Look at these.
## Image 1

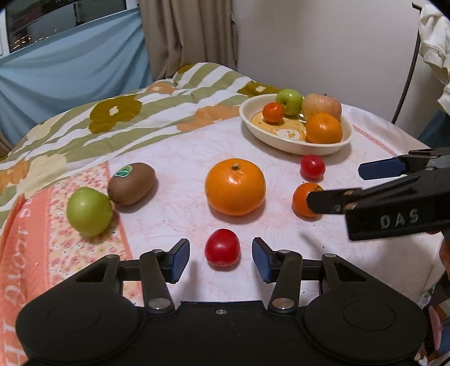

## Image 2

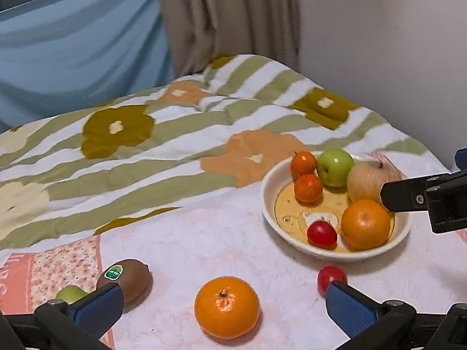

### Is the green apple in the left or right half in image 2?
right

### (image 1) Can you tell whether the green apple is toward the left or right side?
left

